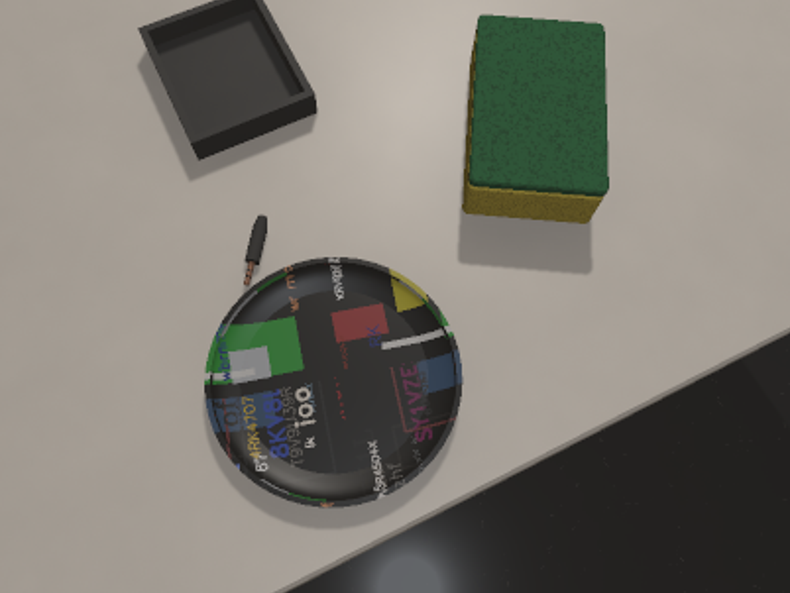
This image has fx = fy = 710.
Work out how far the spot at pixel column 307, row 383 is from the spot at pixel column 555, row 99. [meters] 0.21m
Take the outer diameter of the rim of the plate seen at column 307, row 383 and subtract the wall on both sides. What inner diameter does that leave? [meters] 0.13m
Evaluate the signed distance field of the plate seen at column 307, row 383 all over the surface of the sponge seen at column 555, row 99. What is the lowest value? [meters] 0.06m
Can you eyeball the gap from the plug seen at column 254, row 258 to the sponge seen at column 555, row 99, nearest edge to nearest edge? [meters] 0.11m
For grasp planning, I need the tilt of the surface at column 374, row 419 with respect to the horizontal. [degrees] 0 deg
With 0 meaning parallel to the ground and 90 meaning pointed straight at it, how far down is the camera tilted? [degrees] 69 deg
